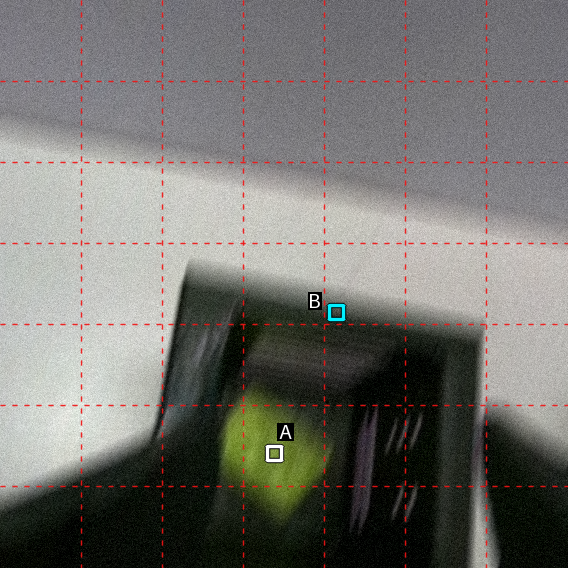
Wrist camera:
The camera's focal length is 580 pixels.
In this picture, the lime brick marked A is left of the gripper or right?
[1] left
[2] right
[1]
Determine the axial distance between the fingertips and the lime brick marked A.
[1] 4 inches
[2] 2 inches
[2]
